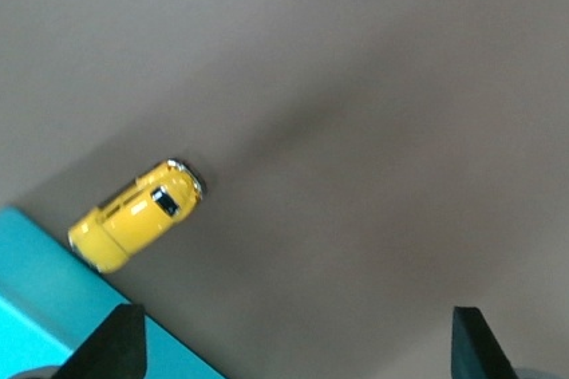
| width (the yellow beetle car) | 1.8 inches. |
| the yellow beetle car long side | 4.2 inches. |
